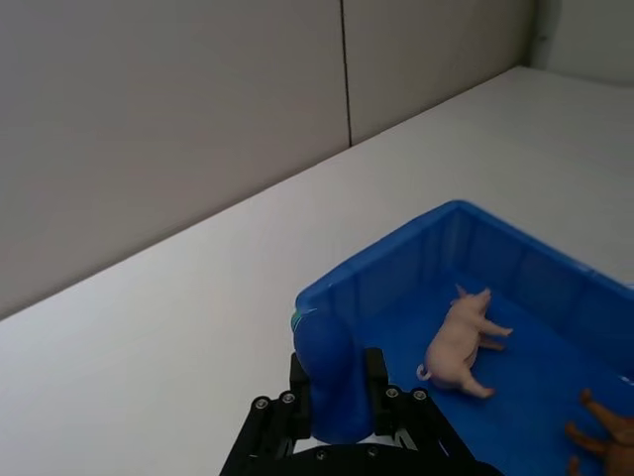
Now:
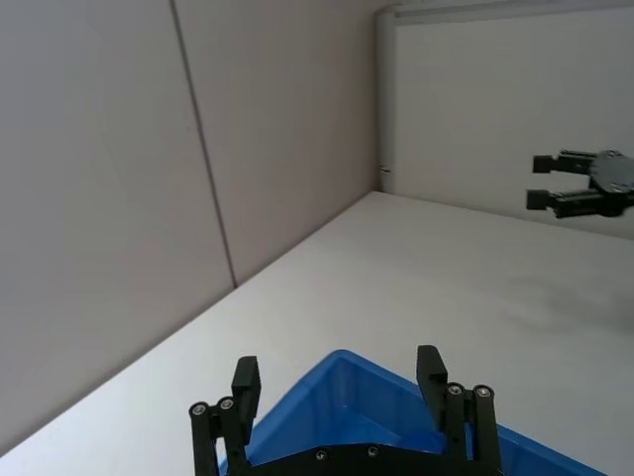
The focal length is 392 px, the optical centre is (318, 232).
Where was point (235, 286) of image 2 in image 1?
[350, 144]
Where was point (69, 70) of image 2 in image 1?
out of view
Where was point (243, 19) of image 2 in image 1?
out of view
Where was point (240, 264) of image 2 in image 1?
[357, 124]
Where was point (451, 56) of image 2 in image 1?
out of view
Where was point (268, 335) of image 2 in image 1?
[379, 192]
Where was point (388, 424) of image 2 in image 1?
[498, 286]
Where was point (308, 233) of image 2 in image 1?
[434, 103]
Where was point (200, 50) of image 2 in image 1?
out of view
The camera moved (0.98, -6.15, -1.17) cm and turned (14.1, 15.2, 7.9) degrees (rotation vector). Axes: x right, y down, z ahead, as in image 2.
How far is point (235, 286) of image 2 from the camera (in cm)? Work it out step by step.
Match in image 1: (350, 144)
Lens distortion: small
Without the rotation = (350, 144) rotated by (-14.1, -15.2, -7.9) degrees = (240, 245)
Disparity in y = 245 - 286 = -41 px
Pixels from centre = 245 - 232 = 13 px
Depth = (focal length · move down - pixels from centre · move ahead) / disparity = (392 · (-6.15) - 13 · (-1.17)) / (-41) = (-2410.8 - (-15.21)) / (-41) = -2395.59 / (-41) = 58.4 cm
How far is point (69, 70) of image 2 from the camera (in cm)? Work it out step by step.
Match in image 1: out of view, so can't triangulate
Estimated depth ≈ 35.3 cm
